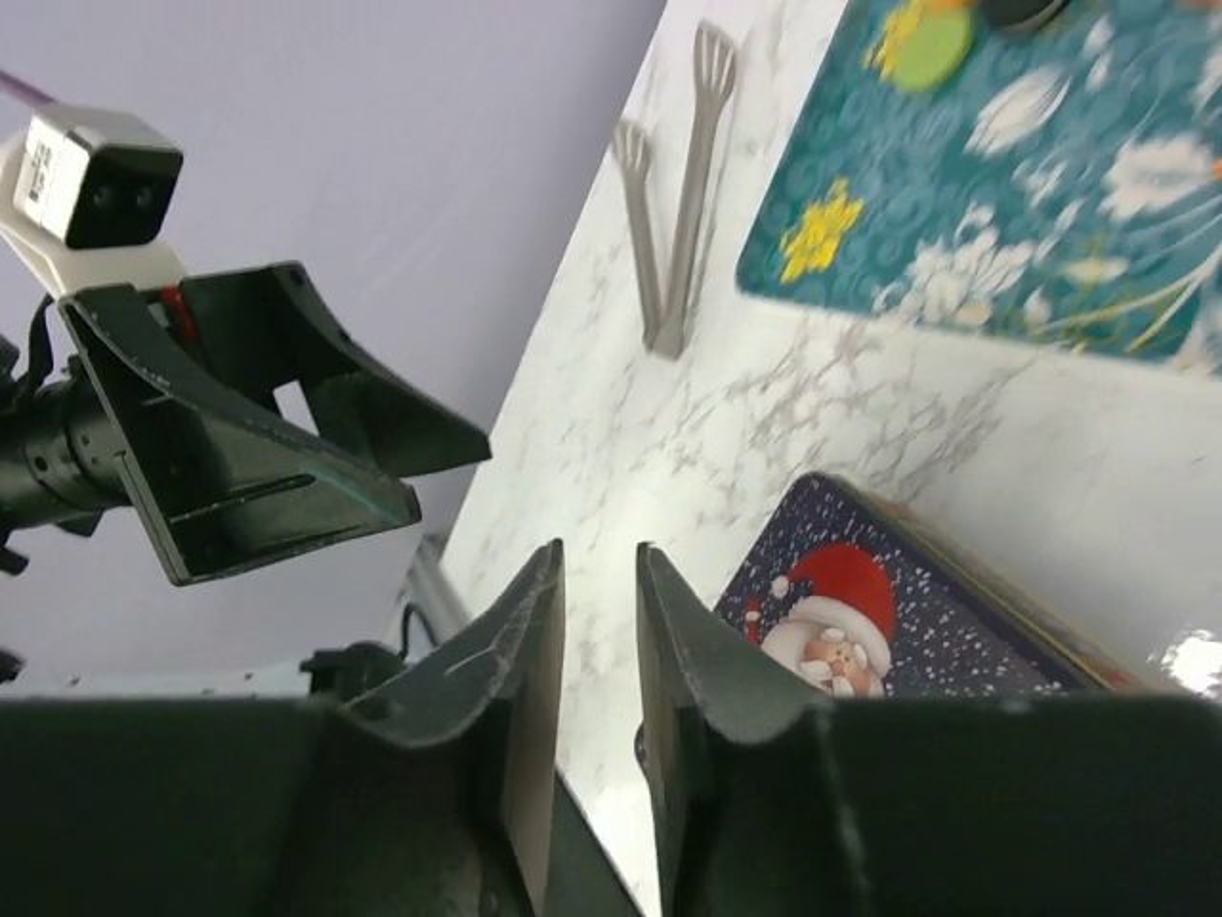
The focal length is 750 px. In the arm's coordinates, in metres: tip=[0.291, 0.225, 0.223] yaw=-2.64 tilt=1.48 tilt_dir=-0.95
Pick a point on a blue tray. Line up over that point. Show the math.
Blue tray: pixel (1033, 201)
Going straight down, the gripper lands at: (1009, 681)
Error right in the image ≈ 0.047 m
Error up in the image ≈ 0.210 m
Image right, in the arm's axes = (cos(yaw), sin(yaw)) = (cos(-2.64), sin(-2.64)) = (-0.877, -0.481)
Image up, in the arm's axes = (-sin(yaw), cos(yaw)) = (0.481, -0.877)
Move = error right · image right + error up · image up = 0.047 · (-0.877, -0.481) + 0.210 · (0.481, -0.877) = (0.060, -0.207) m
Target = tip + move = (0.291, 0.225) + (0.060, -0.207) = (0.351, 0.018) m
Length of the move = √(0.060² + (-0.207)²) = 0.216 m
Lined up to begin with (within 0.02 m)? 0.216 ≥ 0.02, so no
